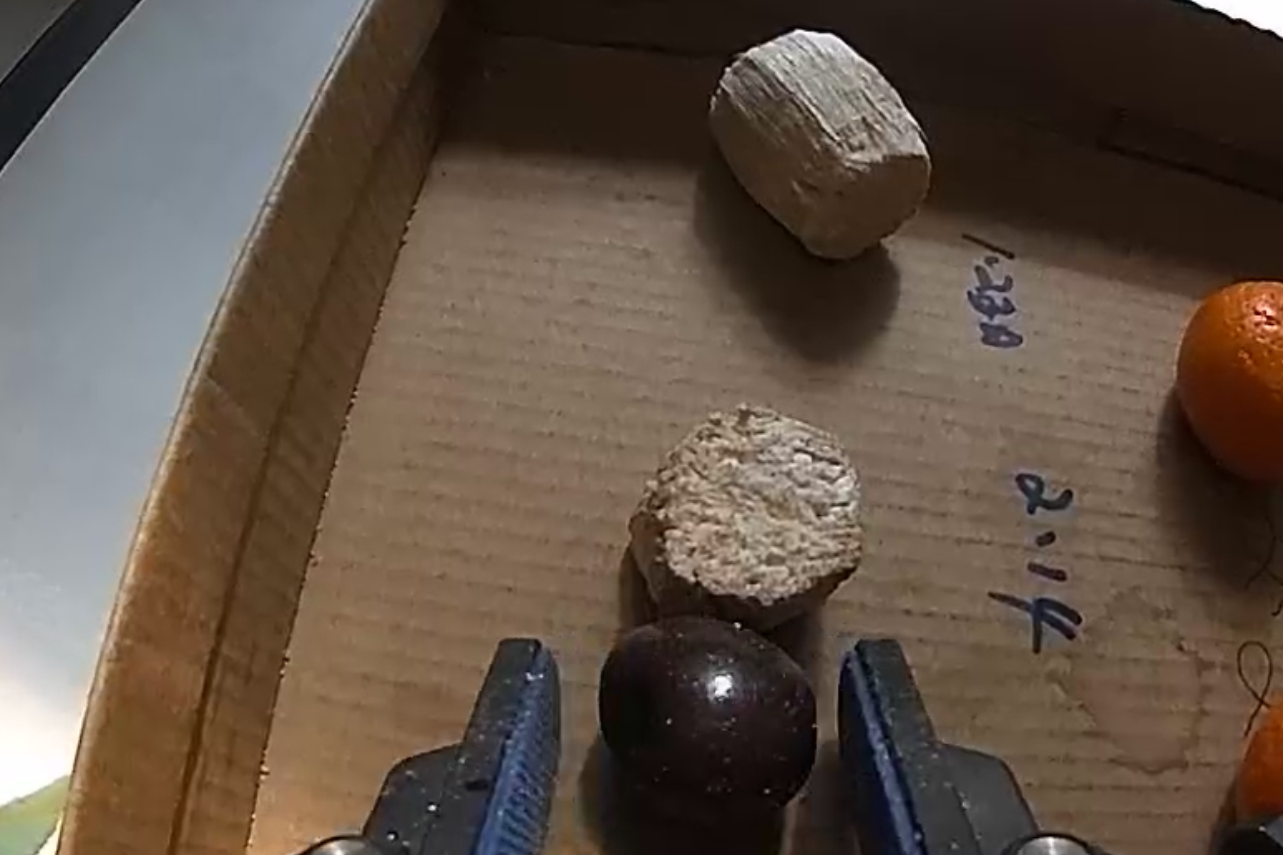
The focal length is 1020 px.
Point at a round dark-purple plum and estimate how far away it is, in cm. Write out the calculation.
Pixel: (709, 723)
Endpoints: (598, 720), (817, 720)
Size in the image = 817 - 598 = 219 px
Real size: about 2.5 cm
Distance from the camera = focal length * real size / size in the image = 1020 * 2.5 / 219 = 11.6 cm
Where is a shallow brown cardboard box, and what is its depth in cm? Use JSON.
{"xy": [307, 346], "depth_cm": 12.9}
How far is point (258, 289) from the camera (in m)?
0.115
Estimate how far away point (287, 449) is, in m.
0.126
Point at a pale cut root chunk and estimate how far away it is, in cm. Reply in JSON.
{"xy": [751, 518], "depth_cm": 12.5}
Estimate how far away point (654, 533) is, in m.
0.126
